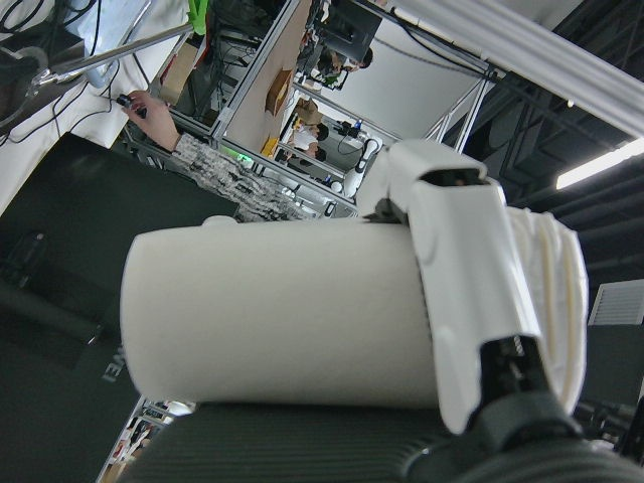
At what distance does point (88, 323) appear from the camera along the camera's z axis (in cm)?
67.6

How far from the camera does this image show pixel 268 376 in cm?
11.3

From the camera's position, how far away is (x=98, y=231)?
29.39 inches

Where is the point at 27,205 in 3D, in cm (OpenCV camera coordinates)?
(-46.6, -6.2, 73.3)

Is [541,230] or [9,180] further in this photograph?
[9,180]

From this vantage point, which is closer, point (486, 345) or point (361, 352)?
point (486, 345)

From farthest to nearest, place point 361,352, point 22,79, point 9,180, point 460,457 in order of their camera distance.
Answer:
1. point 9,180
2. point 22,79
3. point 361,352
4. point 460,457

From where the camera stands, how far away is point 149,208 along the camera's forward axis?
782 mm

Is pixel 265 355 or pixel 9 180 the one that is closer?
pixel 265 355

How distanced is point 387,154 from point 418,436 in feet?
0.22

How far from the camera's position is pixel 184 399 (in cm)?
12.5

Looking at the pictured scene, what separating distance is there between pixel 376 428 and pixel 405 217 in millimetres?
49

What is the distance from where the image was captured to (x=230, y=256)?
12.0 centimetres

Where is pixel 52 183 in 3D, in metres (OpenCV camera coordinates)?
(-0.439, -0.099, 0.755)

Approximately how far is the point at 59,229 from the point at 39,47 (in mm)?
268

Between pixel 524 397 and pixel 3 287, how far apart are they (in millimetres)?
750

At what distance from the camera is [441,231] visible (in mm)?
95

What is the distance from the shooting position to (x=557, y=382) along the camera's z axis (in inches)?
4.11

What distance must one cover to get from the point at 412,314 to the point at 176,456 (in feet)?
0.20

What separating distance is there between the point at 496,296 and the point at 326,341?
1.60 inches

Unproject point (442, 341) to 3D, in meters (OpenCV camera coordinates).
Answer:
(0.023, 0.019, 0.090)

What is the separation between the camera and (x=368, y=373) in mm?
110

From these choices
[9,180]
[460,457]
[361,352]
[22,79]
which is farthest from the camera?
[9,180]
